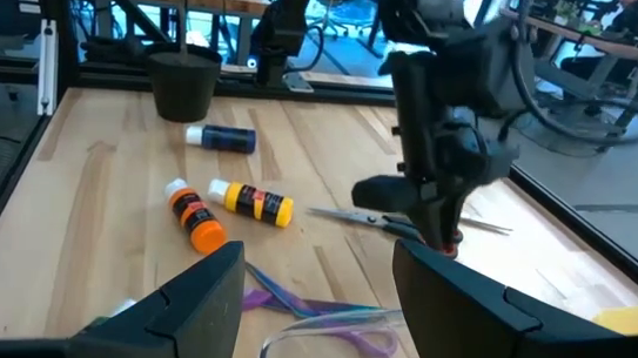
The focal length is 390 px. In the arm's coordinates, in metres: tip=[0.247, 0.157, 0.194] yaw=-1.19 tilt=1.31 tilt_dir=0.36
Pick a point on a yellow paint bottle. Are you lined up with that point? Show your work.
Yellow paint bottle: pixel (250, 202)
Where the gripper would land if lowered vertically: below the picture
Error right in the picture ≈ -0.040 m
Error up in the picture ≈ 0.272 m
Picture right, in the arm's axes = (cos(yaw), sin(yaw)) = (cos(-1.19), sin(-1.19)) = (0.372, -0.928)
Picture up, in the arm's axes = (-sin(yaw), cos(yaw)) = (0.928, 0.372)
Move = error right * picture right + error up * picture up = -0.040 * (0.372, -0.928) + 0.272 * (0.928, 0.372) = (0.238, 0.138) m
Goal = tip + move = (0.247, 0.157) + (0.238, 0.138) = (0.485, 0.295) m
Distance to move = sqrt(0.238^2 + 0.138^2) = 0.275 m
Lined up (within 0.02 m)? 0.275 >= 0.02, so no
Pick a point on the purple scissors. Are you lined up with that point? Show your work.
Purple scissors: pixel (274, 298)
Where the gripper would land if lowered vertically: below the picture
Error right in the picture ≈ -0.006 m
Error up in the picture ≈ 0.159 m
Picture right, in the arm's axes = (cos(yaw), sin(yaw)) = (cos(-1.19), sin(-1.19)) = (0.372, -0.928)
Picture up, in the arm's axes = (-sin(yaw), cos(yaw)) = (0.928, 0.372)
Move = error right * picture right + error up * picture up = -0.006 * (0.372, -0.928) + 0.159 * (0.928, 0.372) = (0.145, 0.065) m
Goal = tip + move = (0.247, 0.157) + (0.145, 0.065) = (0.392, 0.222) m
Distance to move = sqrt(0.145^2 + 0.065^2) = 0.159 m
Lined up (within 0.02 m)? 0.159 >= 0.02, so no
